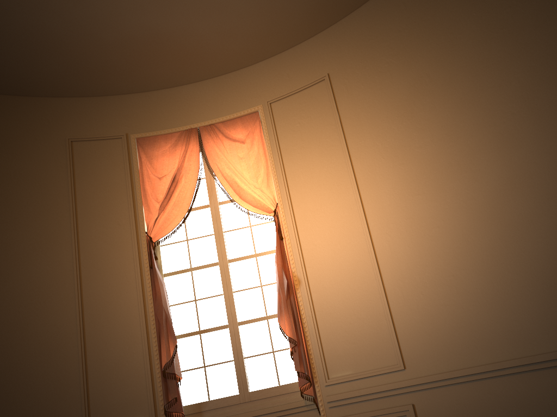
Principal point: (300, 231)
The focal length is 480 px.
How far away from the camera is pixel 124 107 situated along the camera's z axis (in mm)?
5045

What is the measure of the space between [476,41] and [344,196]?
5.36 ft

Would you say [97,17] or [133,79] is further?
[133,79]

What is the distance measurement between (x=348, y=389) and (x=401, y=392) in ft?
1.44

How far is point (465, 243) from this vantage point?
3.68 meters

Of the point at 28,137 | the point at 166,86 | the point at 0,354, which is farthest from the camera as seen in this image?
the point at 166,86

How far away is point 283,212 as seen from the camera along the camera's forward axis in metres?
4.55

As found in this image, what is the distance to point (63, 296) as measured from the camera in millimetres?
4283

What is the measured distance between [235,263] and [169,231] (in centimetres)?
71

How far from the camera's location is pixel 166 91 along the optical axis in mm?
5137

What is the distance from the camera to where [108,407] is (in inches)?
161

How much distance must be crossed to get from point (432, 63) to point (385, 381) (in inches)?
104

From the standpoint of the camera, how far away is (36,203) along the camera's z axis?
177 inches

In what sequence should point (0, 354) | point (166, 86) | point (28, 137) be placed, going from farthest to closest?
point (166, 86), point (28, 137), point (0, 354)

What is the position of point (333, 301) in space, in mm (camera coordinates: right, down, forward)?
(282, 614, 4200)

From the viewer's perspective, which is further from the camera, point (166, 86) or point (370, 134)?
point (166, 86)

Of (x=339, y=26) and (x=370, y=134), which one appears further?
(x=339, y=26)

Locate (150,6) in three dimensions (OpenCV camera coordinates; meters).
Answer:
(-1.27, -1.90, 4.08)

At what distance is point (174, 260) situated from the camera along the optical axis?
4.80 metres

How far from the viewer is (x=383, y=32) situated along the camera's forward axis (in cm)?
438

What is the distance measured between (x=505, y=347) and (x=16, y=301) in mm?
3956

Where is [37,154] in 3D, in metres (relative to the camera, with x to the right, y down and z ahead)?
(-2.54, -0.74, 4.65)

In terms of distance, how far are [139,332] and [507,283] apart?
10.2 feet
